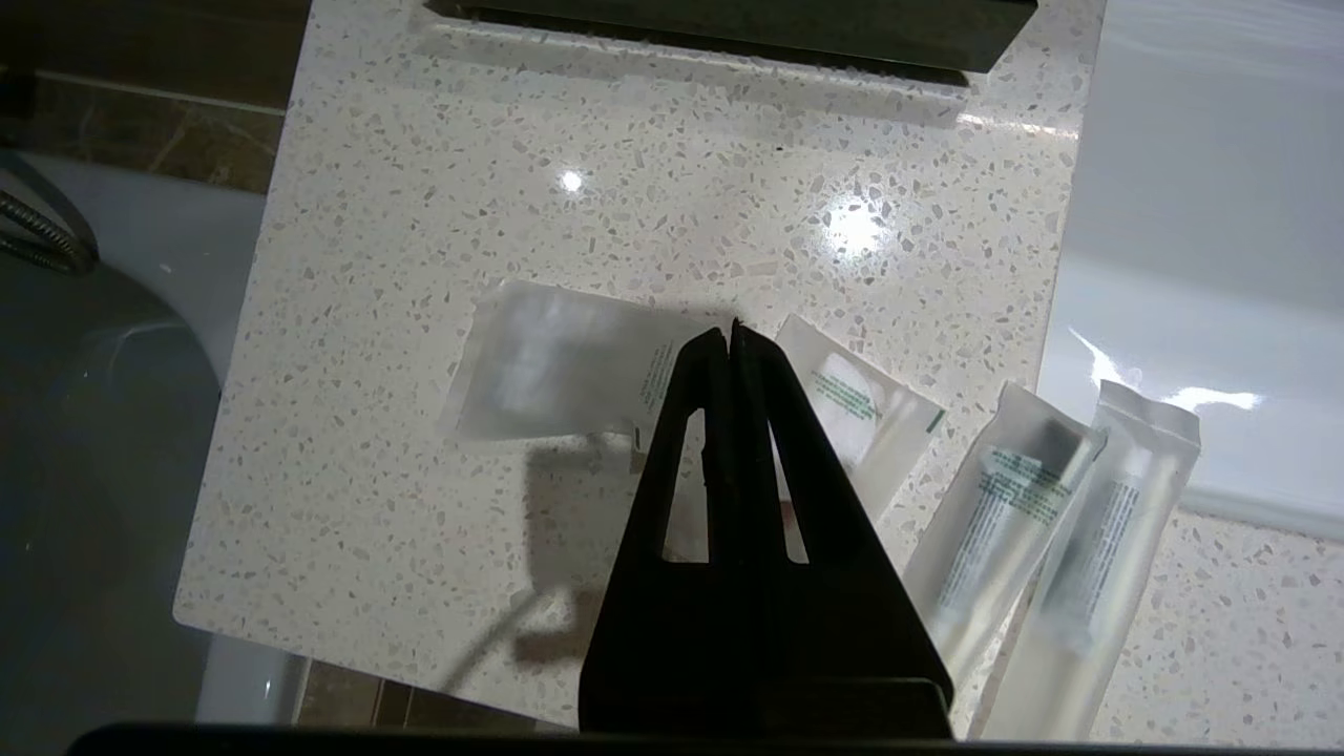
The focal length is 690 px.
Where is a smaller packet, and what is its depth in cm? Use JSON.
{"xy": [1024, 468], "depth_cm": 23.9}
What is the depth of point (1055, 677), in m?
0.231
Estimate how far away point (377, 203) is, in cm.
27.5
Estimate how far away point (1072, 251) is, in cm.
34.3
